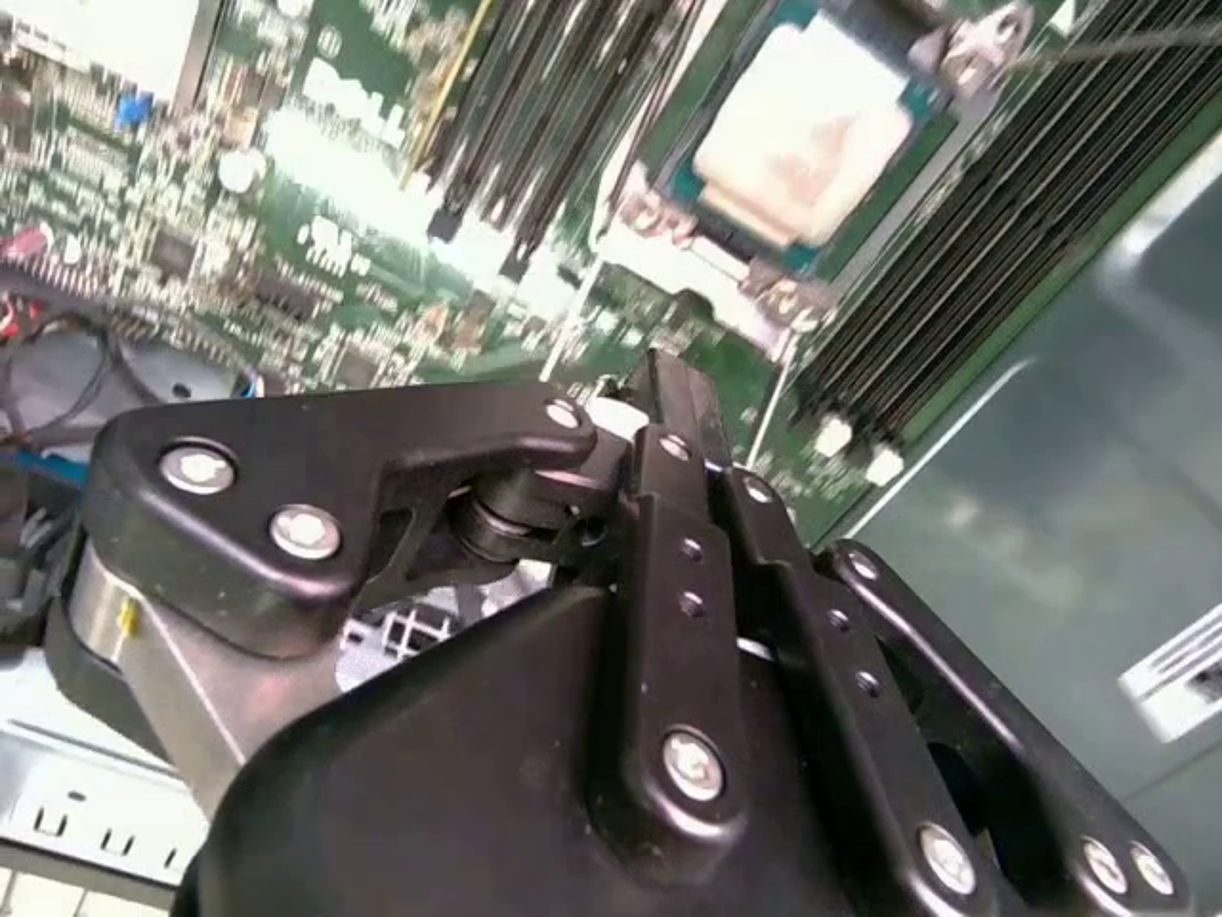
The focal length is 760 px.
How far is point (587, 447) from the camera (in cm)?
11.3
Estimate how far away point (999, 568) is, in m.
0.194
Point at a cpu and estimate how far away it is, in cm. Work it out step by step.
Location: (802, 134)
Edges: (732, 89), (874, 182)
Size in pixels = √((874 - 732)² + (182 - 89)²) = 170 px
Real size ≈ 4.3 cm
Distance = focal length × real size / size in pixels = 760 × 4.3 / 170 = 19.2 cm
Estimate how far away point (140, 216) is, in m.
0.205
